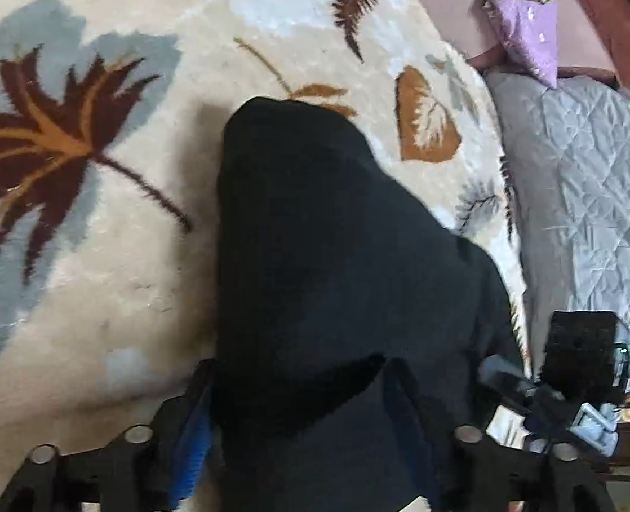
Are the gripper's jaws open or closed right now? They are open.
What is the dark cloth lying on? It is lying on a cream-coloured blanket with a pattern of autumn leaves.
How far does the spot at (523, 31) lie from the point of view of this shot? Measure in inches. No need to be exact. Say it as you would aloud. sixteen inches
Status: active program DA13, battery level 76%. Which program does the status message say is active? The active program is DA13.
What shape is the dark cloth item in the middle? It is a long, roughly rectangular bundle with a rounded, narrower top end.
